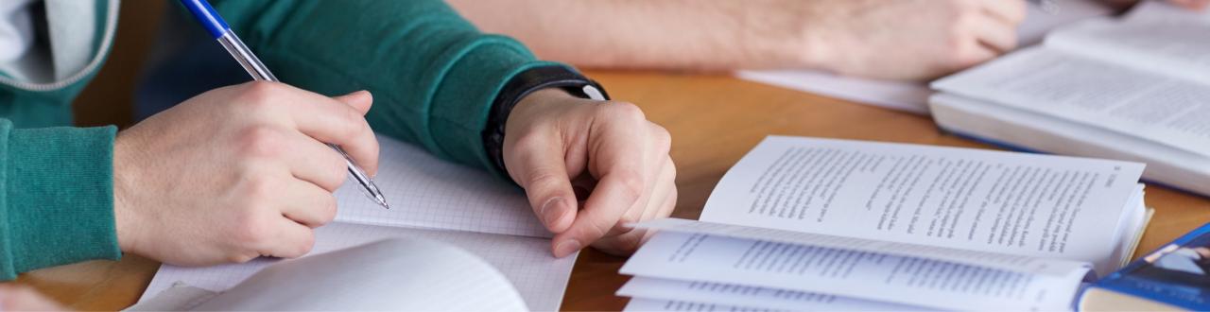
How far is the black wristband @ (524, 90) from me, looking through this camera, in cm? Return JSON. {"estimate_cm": 93.1}
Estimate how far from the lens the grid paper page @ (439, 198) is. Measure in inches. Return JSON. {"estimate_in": 35.5}
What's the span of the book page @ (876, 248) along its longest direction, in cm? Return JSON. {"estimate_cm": 19.2}
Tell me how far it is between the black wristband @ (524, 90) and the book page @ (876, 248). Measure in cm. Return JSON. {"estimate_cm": 23.6}
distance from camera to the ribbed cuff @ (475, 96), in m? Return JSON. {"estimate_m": 0.947}
